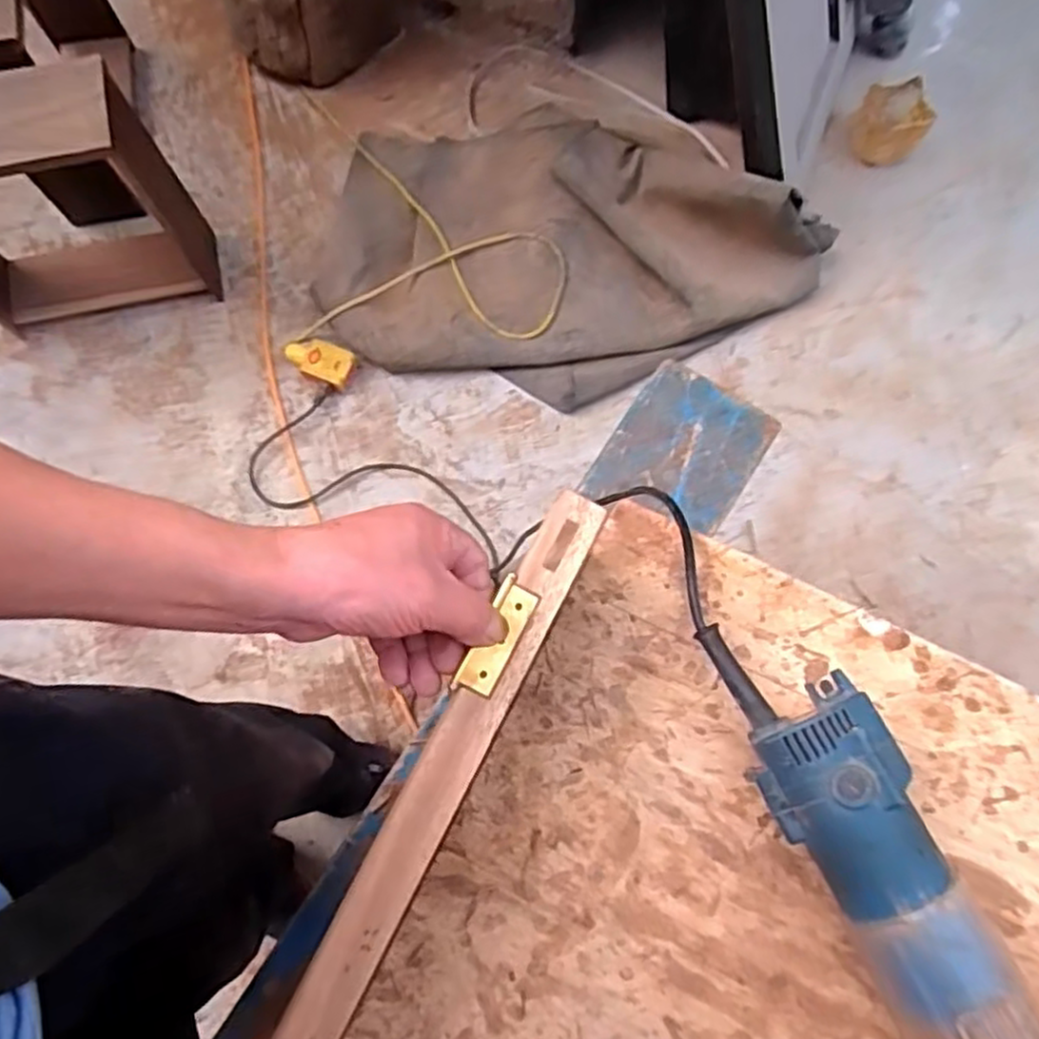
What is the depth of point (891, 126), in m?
1.341
